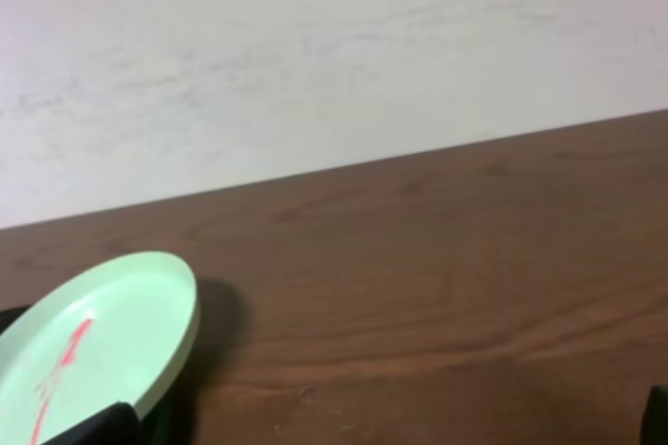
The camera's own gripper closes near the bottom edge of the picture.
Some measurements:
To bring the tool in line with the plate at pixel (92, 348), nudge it left.
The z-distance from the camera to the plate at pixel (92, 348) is 37.4 cm.
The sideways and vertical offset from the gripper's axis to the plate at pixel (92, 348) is 21.4 cm to the left and 14.9 cm down.
